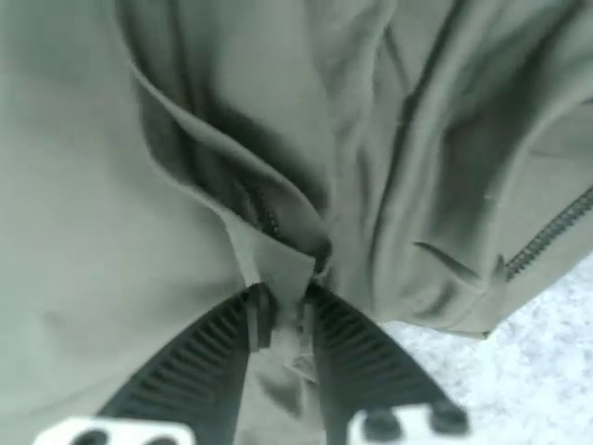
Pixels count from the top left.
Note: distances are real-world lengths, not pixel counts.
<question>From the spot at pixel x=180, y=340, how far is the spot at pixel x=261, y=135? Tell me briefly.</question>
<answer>About 6.6cm.</answer>
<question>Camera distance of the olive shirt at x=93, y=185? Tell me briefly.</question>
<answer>Maybe 14.6cm.</answer>
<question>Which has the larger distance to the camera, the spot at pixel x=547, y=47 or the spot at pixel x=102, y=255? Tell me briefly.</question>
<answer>The spot at pixel x=102, y=255 is more distant.</answer>
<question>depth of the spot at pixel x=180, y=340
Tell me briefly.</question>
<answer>10.9cm from the camera.</answer>
